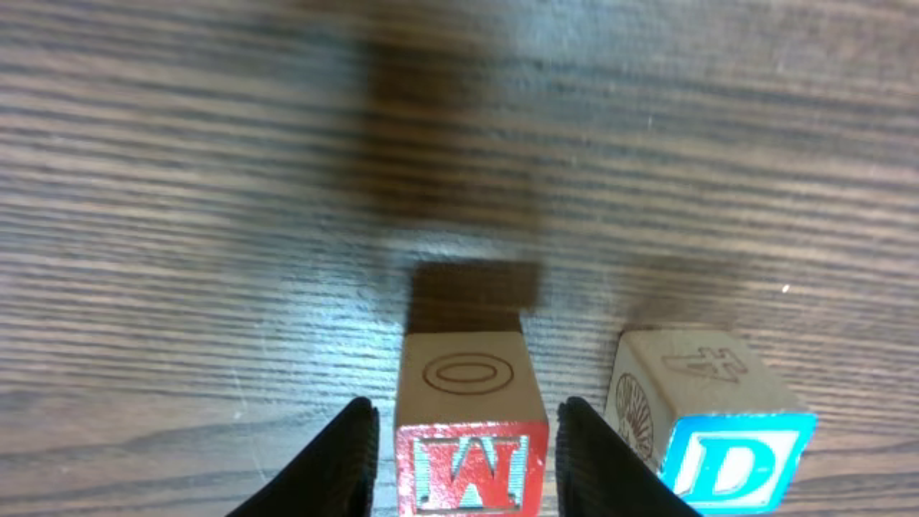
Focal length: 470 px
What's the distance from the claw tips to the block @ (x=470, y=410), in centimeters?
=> 0.7 cm.
